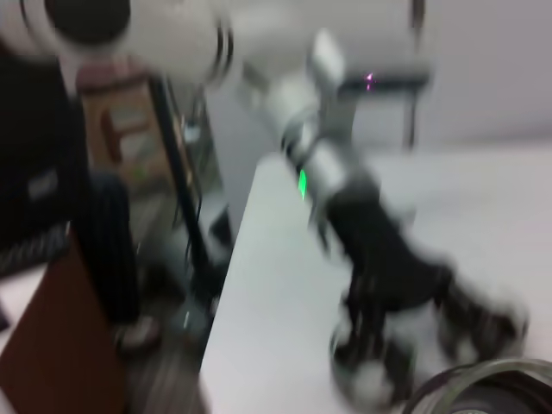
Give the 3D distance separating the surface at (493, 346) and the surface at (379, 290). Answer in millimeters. 109 mm.
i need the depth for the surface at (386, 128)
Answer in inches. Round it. 30 in.
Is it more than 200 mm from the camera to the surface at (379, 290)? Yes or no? Yes.
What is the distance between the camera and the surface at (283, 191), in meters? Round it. 0.68 m.
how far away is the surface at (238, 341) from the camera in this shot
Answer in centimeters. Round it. 51 cm.
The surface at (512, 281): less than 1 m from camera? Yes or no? Yes.
